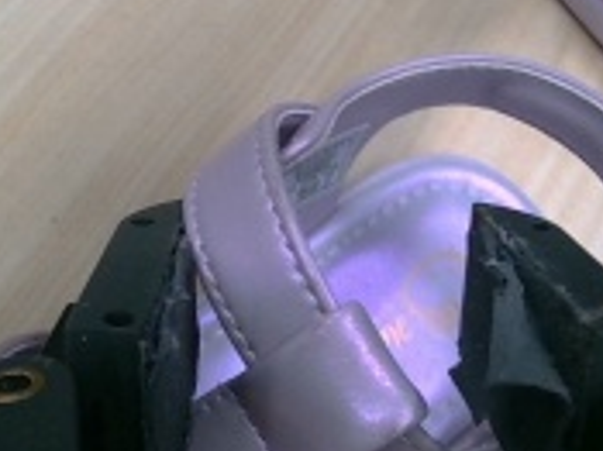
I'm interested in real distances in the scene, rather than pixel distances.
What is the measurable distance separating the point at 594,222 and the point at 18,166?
0.445 ft

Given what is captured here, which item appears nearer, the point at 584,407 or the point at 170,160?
the point at 584,407

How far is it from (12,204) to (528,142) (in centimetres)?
12.4

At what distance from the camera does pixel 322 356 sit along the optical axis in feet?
0.286

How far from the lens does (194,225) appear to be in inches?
3.82

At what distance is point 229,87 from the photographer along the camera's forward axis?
18.0 cm

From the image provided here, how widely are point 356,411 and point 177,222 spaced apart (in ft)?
0.113

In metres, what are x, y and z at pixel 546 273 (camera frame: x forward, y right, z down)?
(0.087, 0.028, 0.006)

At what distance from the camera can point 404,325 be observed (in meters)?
0.161

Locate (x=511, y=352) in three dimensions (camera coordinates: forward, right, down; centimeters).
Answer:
(9.3, 2.6, 1.6)

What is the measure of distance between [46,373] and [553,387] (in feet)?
0.173

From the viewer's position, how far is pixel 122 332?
0.072 meters

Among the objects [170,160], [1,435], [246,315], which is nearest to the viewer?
[1,435]

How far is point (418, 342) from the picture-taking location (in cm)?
16.1

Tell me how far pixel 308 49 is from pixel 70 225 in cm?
7.4

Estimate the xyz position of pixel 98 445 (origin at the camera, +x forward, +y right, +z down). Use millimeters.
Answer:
(73, -20, 22)

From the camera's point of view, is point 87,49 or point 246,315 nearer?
point 246,315

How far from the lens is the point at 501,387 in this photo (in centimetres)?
9.5

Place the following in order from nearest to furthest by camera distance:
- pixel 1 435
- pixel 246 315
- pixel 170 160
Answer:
pixel 1 435, pixel 246 315, pixel 170 160

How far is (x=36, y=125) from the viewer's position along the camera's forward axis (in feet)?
0.545

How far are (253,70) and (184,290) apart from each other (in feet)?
0.332

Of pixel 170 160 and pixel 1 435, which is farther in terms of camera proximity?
pixel 170 160

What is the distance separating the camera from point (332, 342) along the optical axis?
0.087 metres
